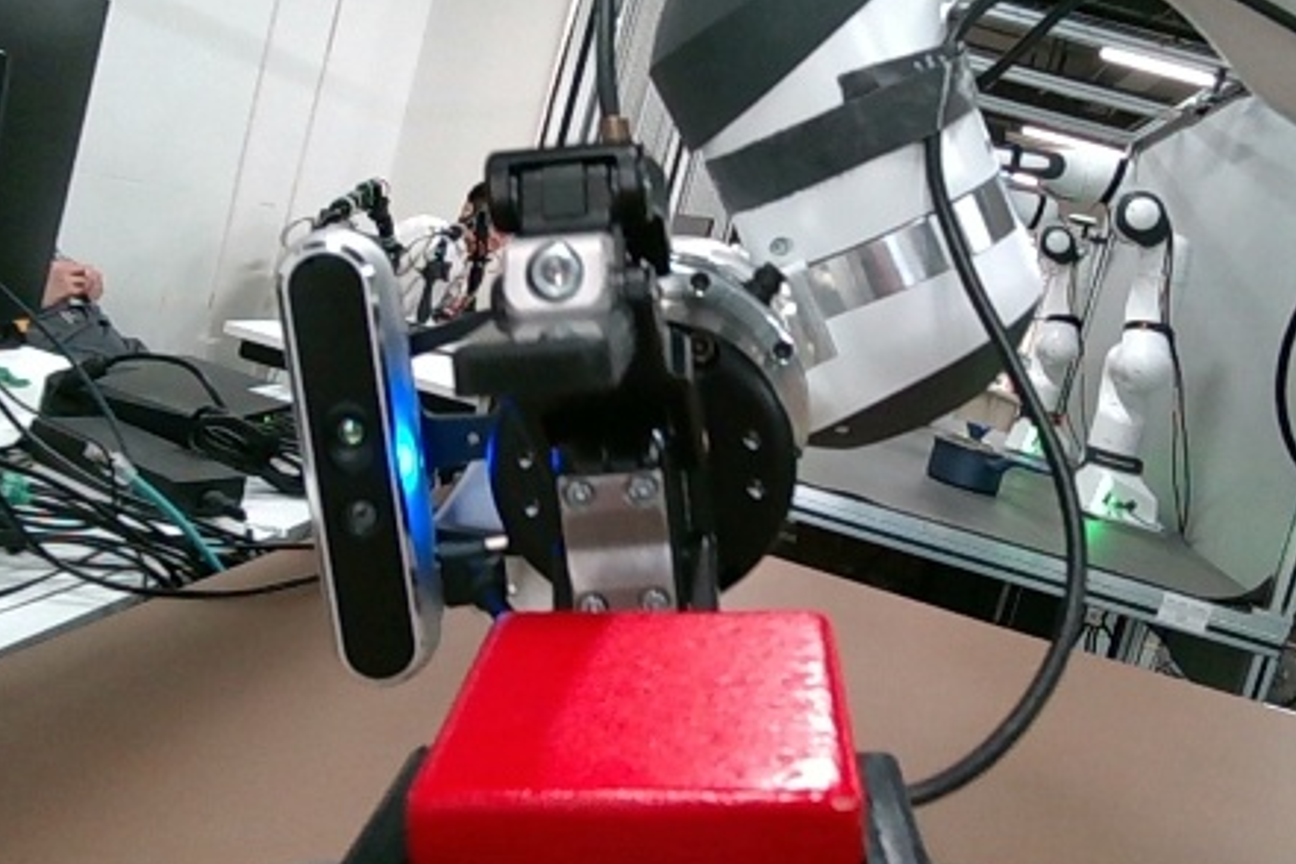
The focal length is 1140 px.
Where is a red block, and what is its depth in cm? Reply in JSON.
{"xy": [639, 800], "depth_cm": 11.8}
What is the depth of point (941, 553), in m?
2.135
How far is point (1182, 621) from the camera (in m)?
2.095
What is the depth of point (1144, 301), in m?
2.787
